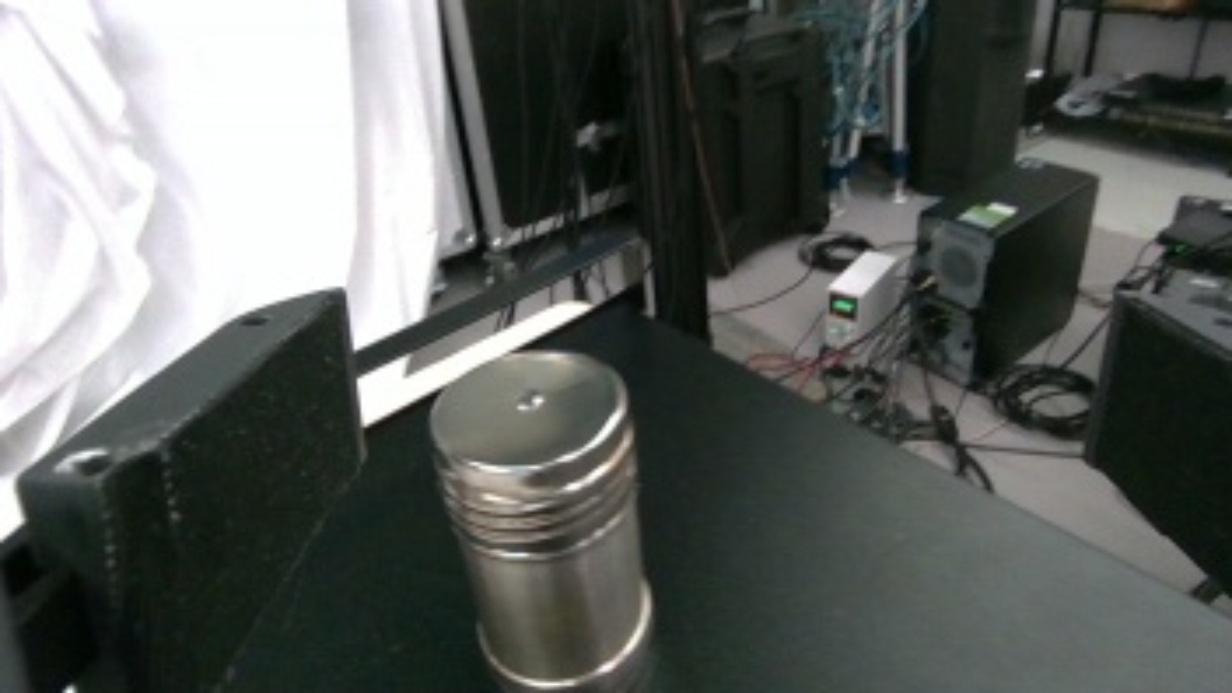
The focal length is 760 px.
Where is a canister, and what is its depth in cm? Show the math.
Position in the image: (540, 526)
Endpoints: (455, 533), (640, 514)
Span in the image = √((640 − 455)² + (533 − 514)²) = 186 px
True span ≈ 3.8 cm
Depth = focal length × true span ÷ span in the image = 760 × 3.8 ÷ 186 = 15.5 cm
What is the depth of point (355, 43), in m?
1.54
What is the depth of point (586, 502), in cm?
14.9
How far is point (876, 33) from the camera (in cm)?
210.6
